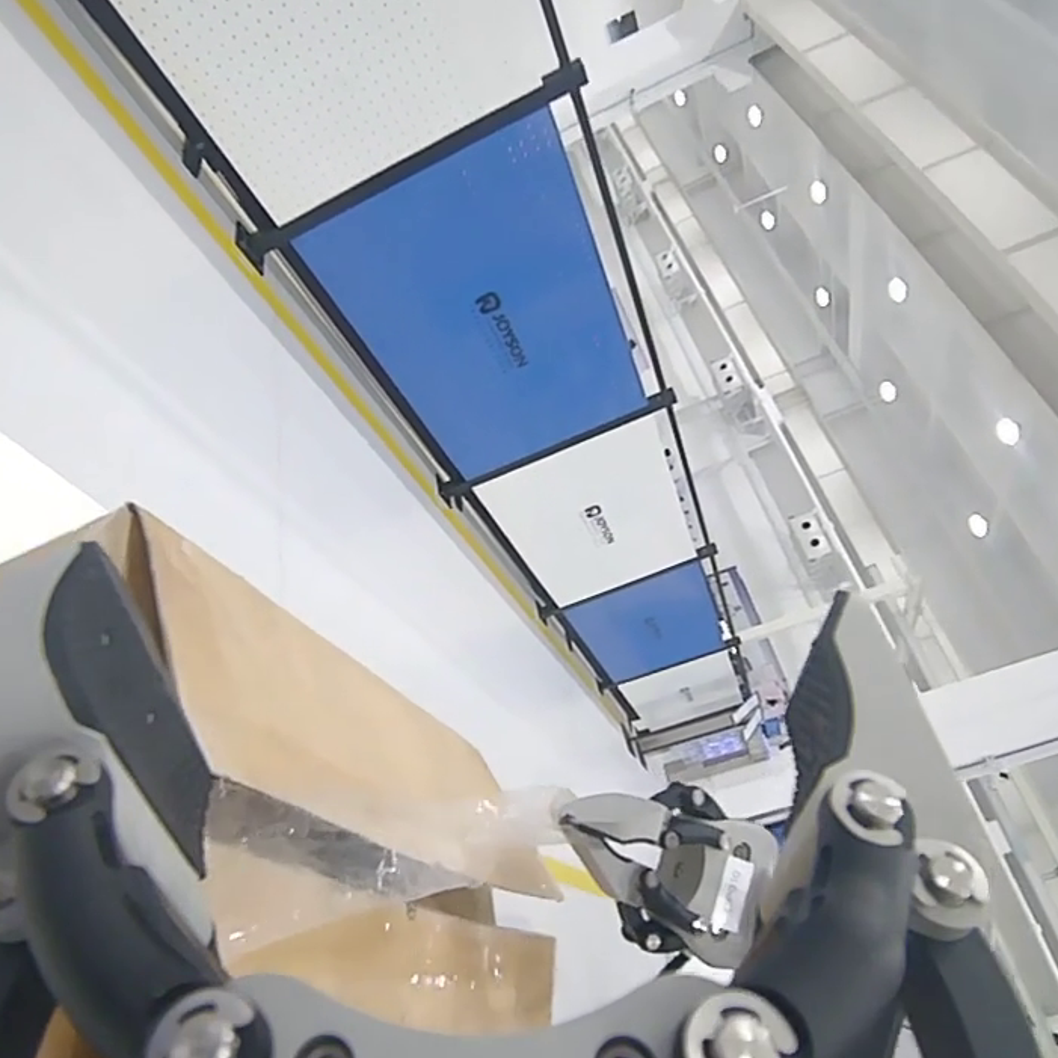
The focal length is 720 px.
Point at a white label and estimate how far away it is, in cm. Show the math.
Pixel: (737, 877)
Endpoints: (721, 933), (742, 860)
Apparent size = √((742 - 721)² + (933 - 860)²) = 76 px
Real size ≈ 3.7 cm
Distance = focal length · real size / apparent size = 720 · 3.7 / 76 = 35.1 cm
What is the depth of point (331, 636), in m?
2.065
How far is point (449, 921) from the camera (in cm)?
34.8
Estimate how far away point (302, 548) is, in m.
2.099
